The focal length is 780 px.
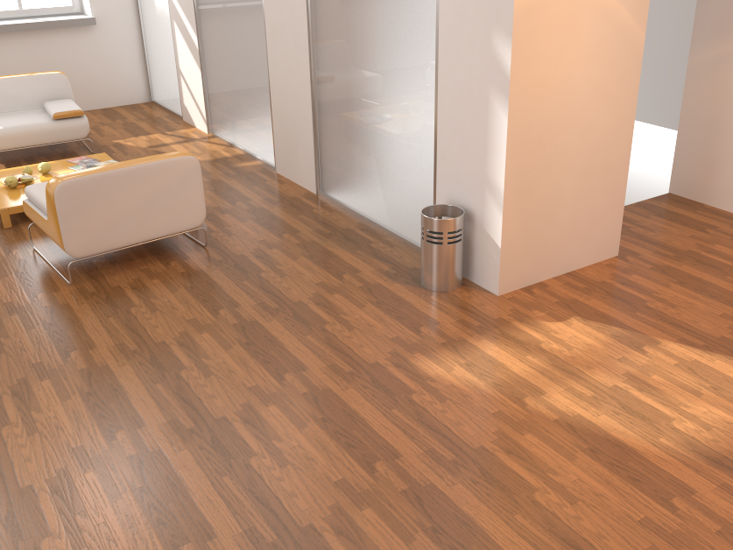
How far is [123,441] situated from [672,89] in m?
6.37

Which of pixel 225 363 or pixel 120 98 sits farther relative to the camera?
pixel 120 98

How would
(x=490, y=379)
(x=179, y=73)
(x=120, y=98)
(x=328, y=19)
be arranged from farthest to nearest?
(x=120, y=98), (x=179, y=73), (x=328, y=19), (x=490, y=379)

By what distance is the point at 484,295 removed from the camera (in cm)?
444

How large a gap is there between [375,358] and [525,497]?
1160 millimetres

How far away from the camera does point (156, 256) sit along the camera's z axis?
5.06m

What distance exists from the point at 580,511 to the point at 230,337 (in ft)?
6.58

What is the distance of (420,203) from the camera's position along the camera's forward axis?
4.91 meters

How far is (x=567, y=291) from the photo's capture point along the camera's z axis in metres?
4.46

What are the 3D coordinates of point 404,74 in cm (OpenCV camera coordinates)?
(23, -122, 471)

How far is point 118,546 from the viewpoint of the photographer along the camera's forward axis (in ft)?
9.01

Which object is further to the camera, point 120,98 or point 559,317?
point 120,98

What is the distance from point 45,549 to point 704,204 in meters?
4.90

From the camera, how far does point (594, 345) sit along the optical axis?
3908 millimetres

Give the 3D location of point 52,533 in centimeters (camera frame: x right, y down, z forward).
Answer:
(-113, 93, 281)

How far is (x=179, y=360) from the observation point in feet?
12.7

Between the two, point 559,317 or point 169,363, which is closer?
point 169,363

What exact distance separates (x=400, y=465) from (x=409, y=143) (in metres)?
2.36

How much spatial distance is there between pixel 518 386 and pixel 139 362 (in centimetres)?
185

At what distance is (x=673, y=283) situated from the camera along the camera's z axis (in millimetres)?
4526

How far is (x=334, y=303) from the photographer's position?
4.39 m

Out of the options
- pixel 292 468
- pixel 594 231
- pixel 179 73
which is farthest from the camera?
pixel 179 73

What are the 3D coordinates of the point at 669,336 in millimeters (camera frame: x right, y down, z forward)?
(1558, 317, 3966)
